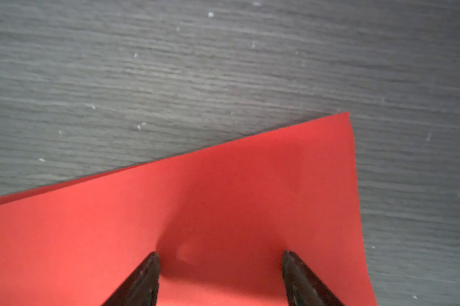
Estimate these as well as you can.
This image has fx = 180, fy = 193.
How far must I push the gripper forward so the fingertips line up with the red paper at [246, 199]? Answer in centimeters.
0.9 cm
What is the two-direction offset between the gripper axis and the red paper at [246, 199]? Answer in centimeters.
0.9 cm right, 3.2 cm up
